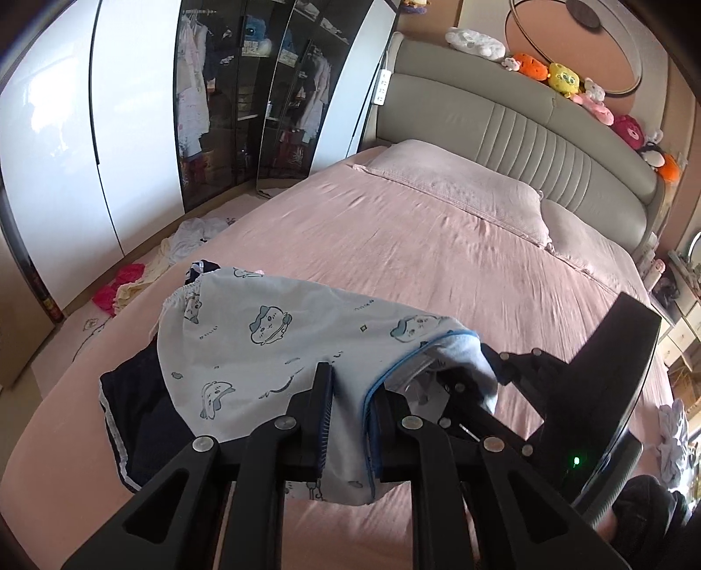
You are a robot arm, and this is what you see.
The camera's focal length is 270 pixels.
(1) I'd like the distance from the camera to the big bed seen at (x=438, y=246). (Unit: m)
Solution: 0.553 m.
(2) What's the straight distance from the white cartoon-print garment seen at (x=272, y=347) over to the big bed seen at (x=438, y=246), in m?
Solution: 0.484 m.
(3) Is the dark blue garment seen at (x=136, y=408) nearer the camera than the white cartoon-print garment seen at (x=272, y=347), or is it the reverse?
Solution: The white cartoon-print garment.
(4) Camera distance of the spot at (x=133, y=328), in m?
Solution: 0.287 m.
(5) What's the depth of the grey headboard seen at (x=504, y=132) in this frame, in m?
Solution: 0.792 m.
